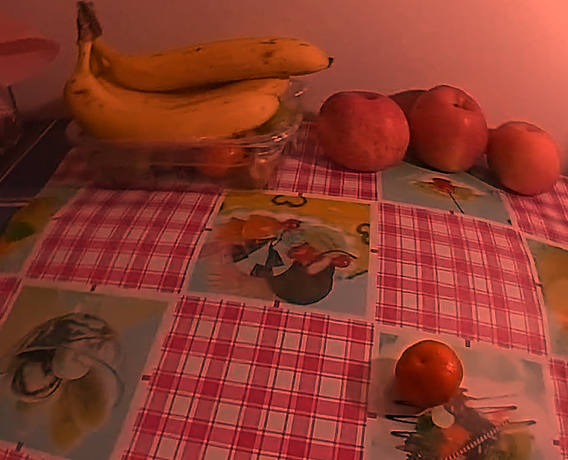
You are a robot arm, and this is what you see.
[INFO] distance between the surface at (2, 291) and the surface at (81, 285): 2.6 inches.
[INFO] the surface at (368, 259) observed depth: 12.6 inches.
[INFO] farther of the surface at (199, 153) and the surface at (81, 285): The surface at (199, 153).
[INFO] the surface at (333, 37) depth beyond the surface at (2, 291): 5.0 inches.
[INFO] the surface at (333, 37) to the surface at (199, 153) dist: 7.1 inches.
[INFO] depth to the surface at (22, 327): 10.7 inches.
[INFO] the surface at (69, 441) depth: 8.4 inches.
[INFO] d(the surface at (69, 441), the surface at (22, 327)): 3.9 inches.
